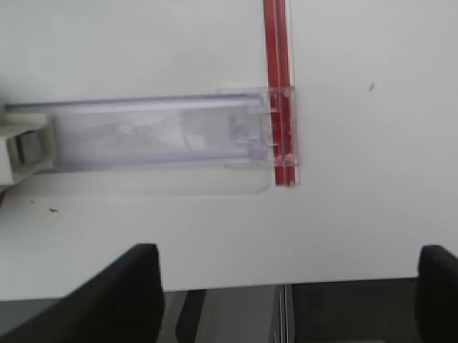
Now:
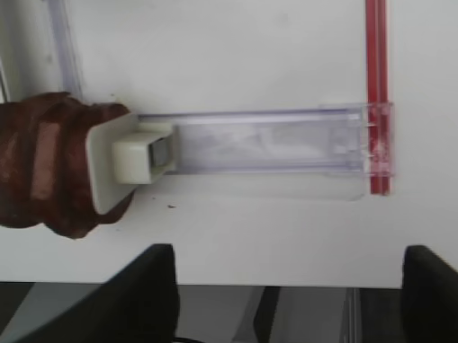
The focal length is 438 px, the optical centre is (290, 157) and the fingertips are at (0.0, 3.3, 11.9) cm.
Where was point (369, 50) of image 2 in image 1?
[267, 31]
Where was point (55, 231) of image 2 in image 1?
out of view
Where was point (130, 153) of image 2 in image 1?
out of view
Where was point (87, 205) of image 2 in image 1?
out of view
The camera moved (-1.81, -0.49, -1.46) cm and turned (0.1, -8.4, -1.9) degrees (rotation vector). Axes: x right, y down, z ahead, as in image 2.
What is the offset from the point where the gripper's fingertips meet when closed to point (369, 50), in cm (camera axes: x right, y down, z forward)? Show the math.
Match in image 1: (267, 31)
Lens distortion: small
Without the rotation = (267, 31) rotated by (-0.1, 8.4, 1.9) degrees = (336, 32)
Shift in x = 336 - 369 = -33 px
Pixels from centre = 336 - 290 = 46 px
Depth = (focal length * move right - pixels from centre * move ahead) / shift = (438 * (-1.81) - 46 * (-1.46)) / (-33) = (-792.78 - (-67.16)) / (-33) = -725.62 / (-33) = 22.0 cm
Right of the camera = (x - centre x) * depth / focal length = (369 - 290) * 22.0 / 438 = 4.0 cm
Down from the camera = (y - centre y) * depth / focal length = (50 - 157) * 22.0 / 438 = -5.4 cm
From the fingertips = (right, down, depth) - fingertips = (4.0, -5.4, 22.0) - (0.0, 3.3, 11.9) = (4.0, -8.7, 10.1) cm
Between the fingers? no
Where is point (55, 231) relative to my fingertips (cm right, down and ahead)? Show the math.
Match in image 1: out of view, so can't triangulate
Estimated depth: about 20.1 cm
Right of the camera = (x - centre x) * depth / focal length = (55 - 290) * 20.1 / 438 = -10.8 cm
Down from the camera = (y - centre y) * depth / focal length = (231 - 157) * 20.1 / 438 = 3.4 cm
From the fingertips = (right, down, depth) - fingertips = (-10.8, 3.4, 20.1) - (0.0, 3.3, 11.9) = (-10.8, 0.1, 8.2) cm
Between the fingers? no
